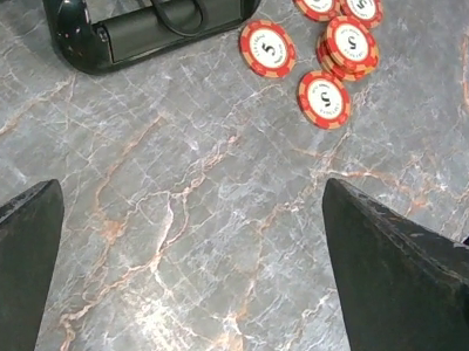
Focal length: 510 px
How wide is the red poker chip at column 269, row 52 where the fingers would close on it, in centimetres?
3.9

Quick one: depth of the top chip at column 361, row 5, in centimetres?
36.6

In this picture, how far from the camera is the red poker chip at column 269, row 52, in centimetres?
31.9

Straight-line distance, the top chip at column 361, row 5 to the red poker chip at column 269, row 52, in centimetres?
9.6

